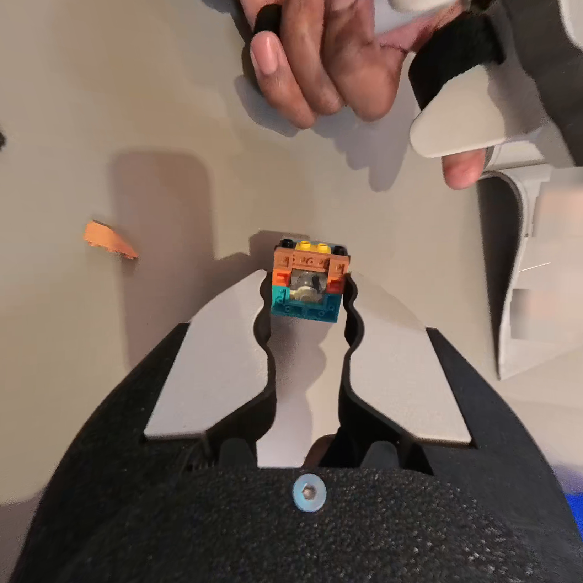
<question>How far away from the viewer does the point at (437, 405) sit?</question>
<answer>0.067m.</answer>
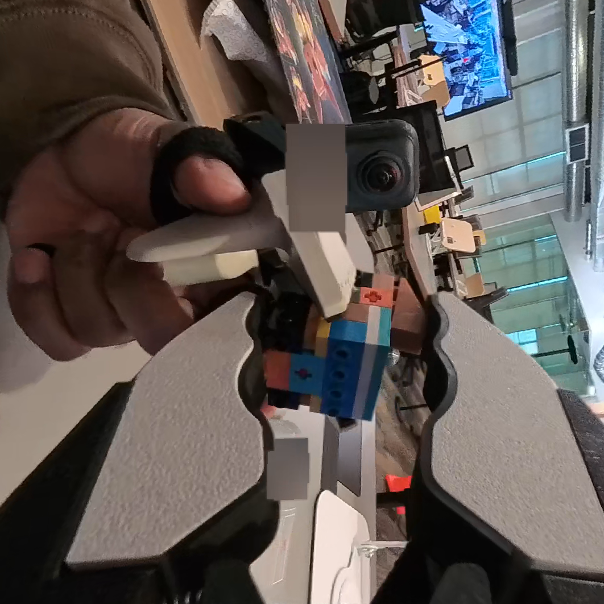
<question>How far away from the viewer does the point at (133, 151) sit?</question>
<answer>0.199m.</answer>
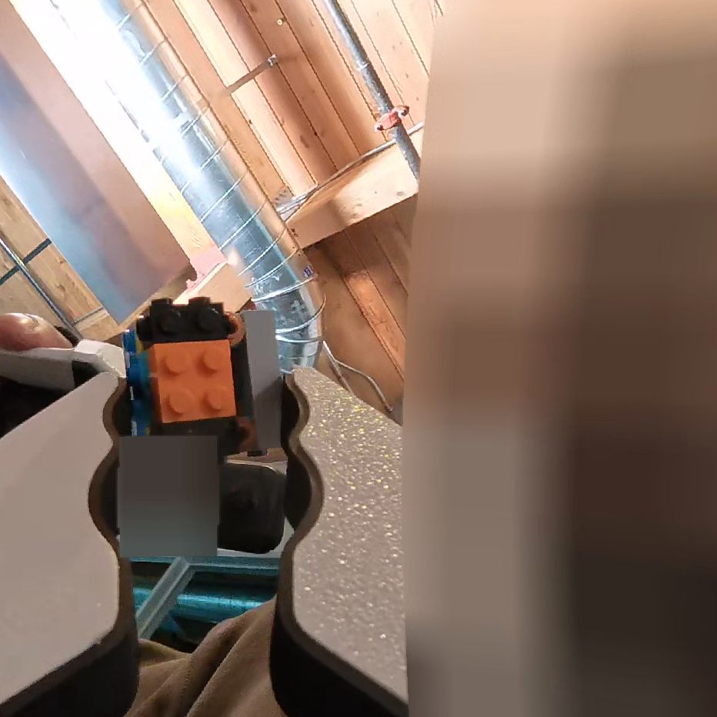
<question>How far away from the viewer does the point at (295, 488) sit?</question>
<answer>0.101m.</answer>
